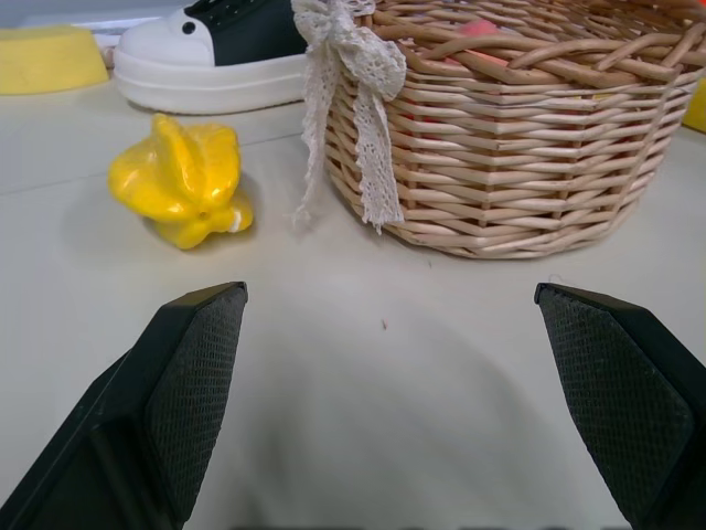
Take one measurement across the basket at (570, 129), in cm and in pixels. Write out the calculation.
Real span: about 13.3 cm
Opposite edges: (388, 129), (676, 129)
Span in the image = 676 - 388 = 288 px
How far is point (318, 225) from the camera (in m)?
0.240
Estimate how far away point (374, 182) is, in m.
0.200
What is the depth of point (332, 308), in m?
0.193
